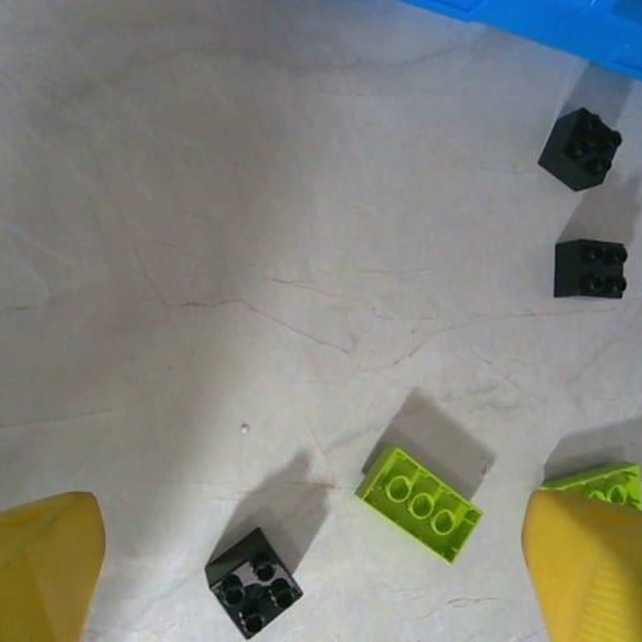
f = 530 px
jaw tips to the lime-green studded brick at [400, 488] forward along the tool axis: 13.2 centimetres
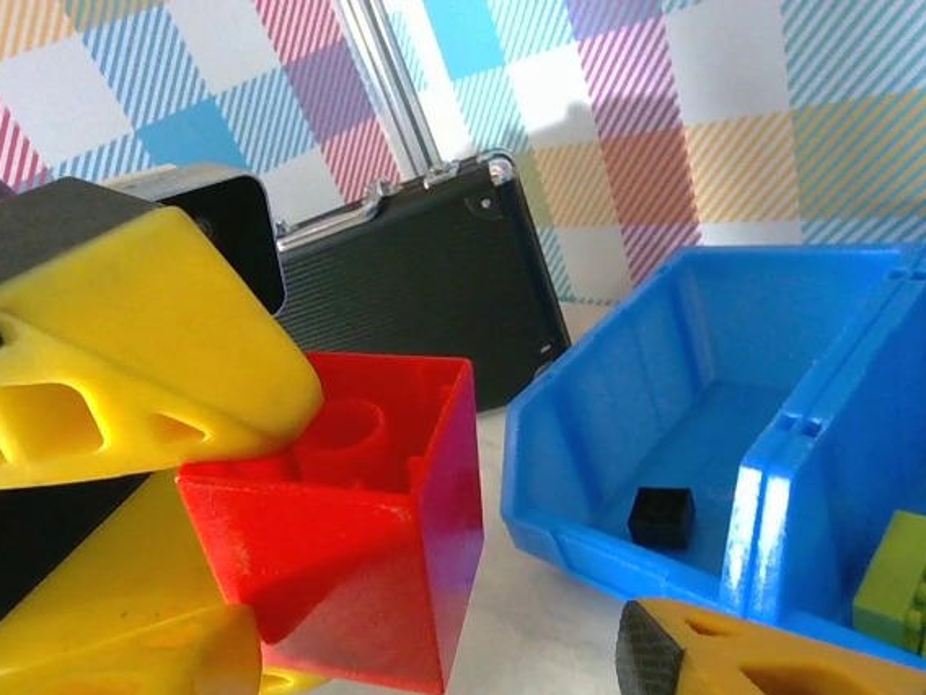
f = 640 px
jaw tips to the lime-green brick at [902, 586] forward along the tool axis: 14.9 centimetres
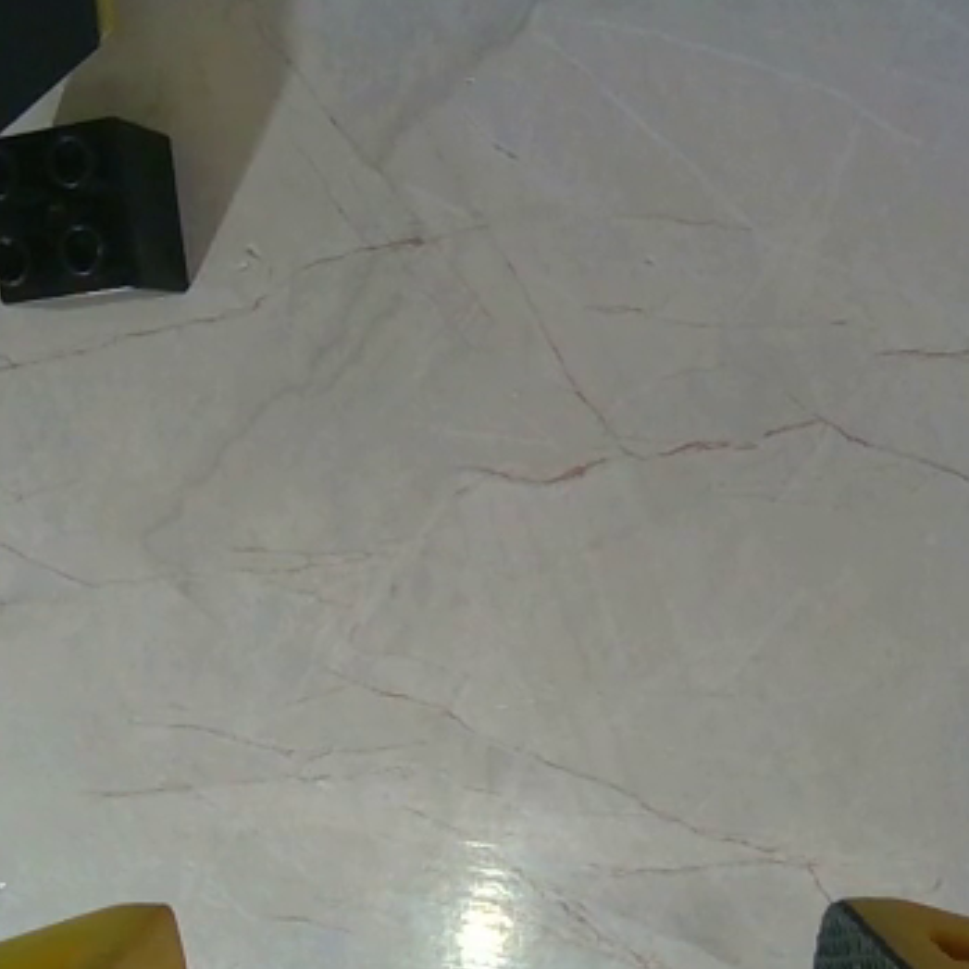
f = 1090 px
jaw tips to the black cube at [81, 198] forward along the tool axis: 14.4 centimetres
